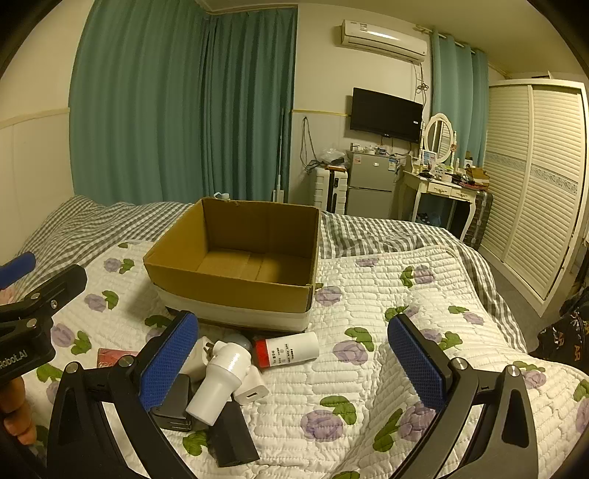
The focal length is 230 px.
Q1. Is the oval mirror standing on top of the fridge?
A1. No, it's on the white dressing table.

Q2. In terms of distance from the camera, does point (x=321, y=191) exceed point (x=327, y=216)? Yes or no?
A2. yes

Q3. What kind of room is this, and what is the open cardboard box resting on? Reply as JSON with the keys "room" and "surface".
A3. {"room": "bedroom", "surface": "bed with a quilted floral cover"}

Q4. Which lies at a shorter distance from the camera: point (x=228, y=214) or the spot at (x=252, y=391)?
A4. spot at (x=252, y=391)

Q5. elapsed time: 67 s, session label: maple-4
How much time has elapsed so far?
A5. 67 seconds

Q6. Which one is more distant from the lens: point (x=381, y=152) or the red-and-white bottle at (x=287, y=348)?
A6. point (x=381, y=152)

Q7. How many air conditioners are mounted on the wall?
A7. There is one air conditioner on the wall.

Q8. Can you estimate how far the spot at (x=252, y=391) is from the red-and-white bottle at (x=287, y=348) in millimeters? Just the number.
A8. 67

